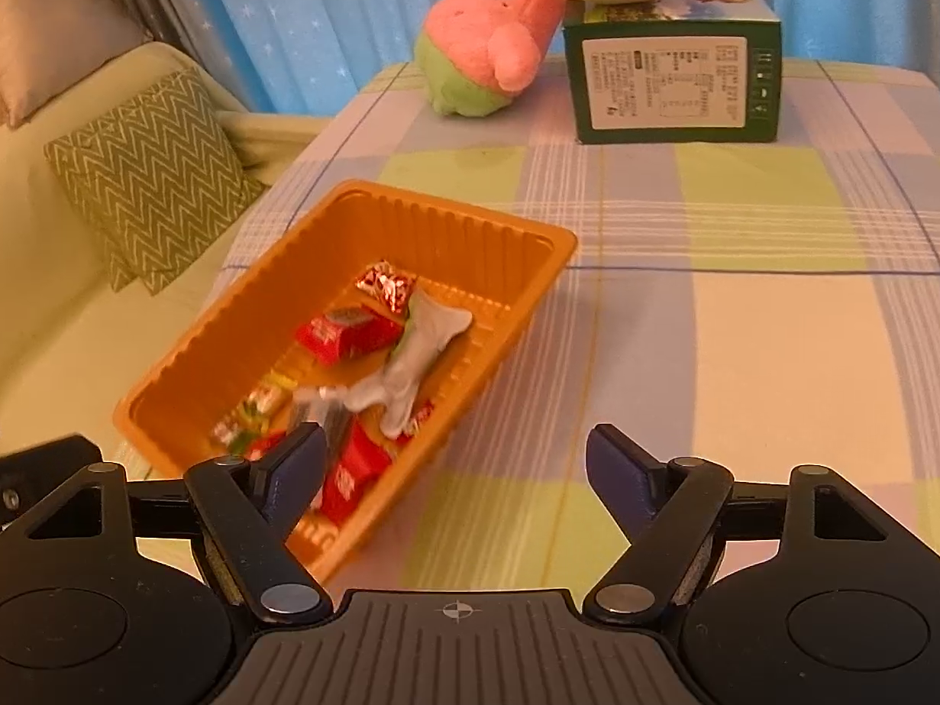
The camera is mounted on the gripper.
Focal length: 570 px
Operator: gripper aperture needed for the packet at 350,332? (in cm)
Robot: 3.6 cm
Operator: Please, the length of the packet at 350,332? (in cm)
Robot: 6.7 cm
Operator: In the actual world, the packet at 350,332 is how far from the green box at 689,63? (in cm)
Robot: 37.6 cm
